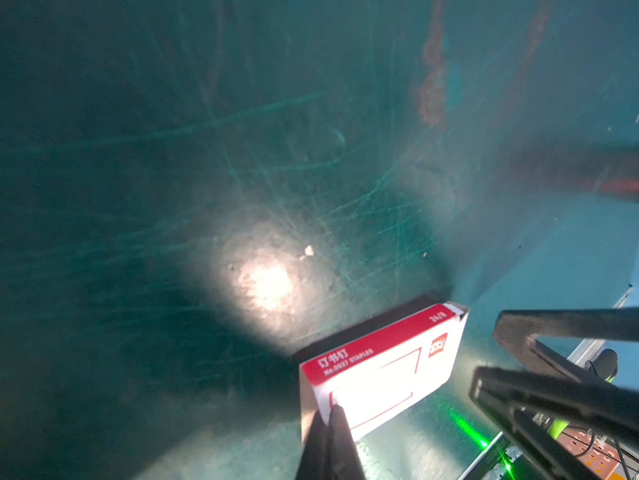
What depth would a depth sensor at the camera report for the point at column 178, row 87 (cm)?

That's 4.9 centimeters.

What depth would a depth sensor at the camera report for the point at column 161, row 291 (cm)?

That's 5.7 centimeters.

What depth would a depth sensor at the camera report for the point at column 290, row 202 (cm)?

That's 6.5 centimeters.

